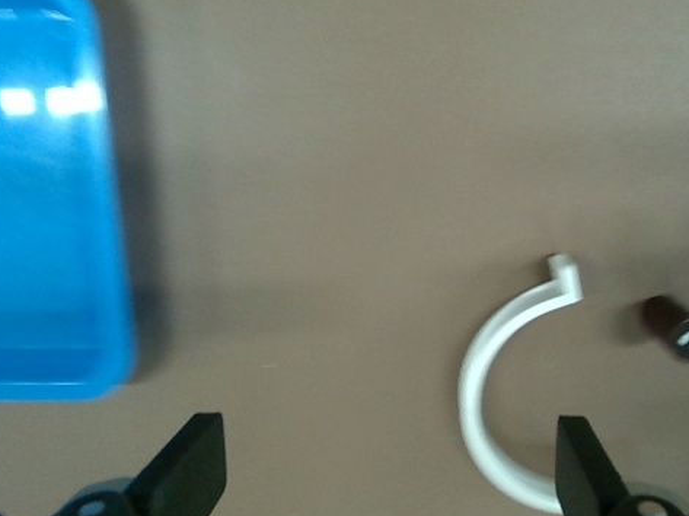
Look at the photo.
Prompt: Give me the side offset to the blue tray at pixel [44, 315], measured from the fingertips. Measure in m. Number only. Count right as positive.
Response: -0.242

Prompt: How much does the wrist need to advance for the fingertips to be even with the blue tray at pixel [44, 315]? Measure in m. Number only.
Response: 0.205

